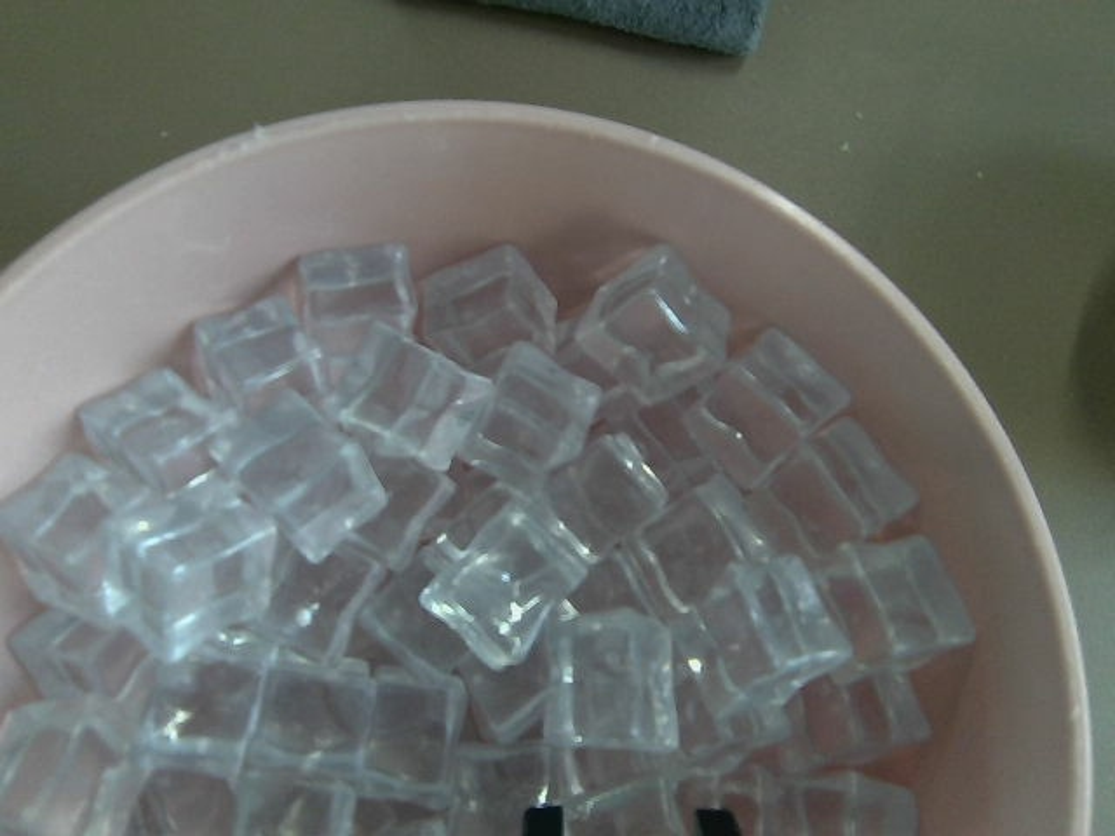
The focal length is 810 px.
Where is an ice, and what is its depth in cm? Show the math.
Pixel: (485, 303)
Edges: (424, 331), (550, 291)
Size in the image = √((550 - 424)² + (331 - 291)²) = 132 px
Actual size ≈ 2.9 cm
Distance from the camera = focal length × actual size / size in the image = 810 × 2.9 / 132 = 17.8 cm
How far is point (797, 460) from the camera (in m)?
0.165
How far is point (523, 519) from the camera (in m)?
0.167
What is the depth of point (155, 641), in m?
0.150
